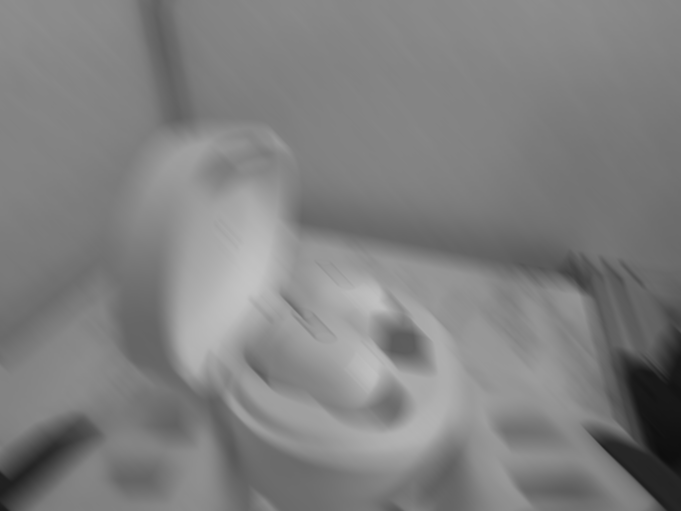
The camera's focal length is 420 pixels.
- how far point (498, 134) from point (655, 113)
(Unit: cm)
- 19.8 cm
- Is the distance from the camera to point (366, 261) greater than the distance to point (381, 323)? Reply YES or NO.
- YES
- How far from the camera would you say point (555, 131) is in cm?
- 59.9 cm
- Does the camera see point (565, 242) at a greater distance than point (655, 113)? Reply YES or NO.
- YES
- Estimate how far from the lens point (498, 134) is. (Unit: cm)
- 62.4 cm
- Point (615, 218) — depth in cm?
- 64.5 cm
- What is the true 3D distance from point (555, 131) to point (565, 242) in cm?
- 19.2 cm
